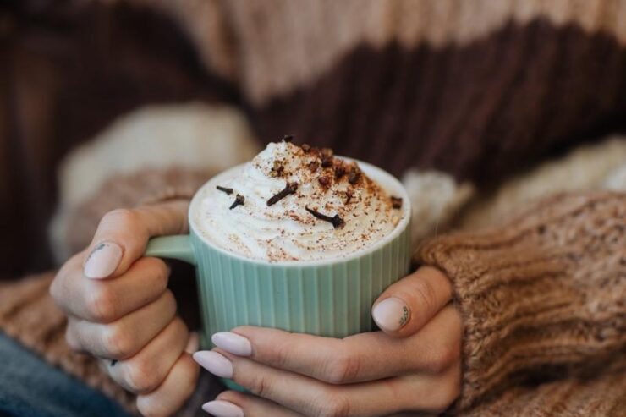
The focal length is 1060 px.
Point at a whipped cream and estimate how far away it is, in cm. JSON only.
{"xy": [297, 207], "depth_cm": 43.0}
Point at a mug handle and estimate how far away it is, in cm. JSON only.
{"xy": [172, 248], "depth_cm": 45.7}
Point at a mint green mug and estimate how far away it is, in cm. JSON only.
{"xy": [290, 280], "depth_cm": 41.9}
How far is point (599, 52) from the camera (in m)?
0.590
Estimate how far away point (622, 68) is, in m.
0.595
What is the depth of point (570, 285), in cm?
52.8
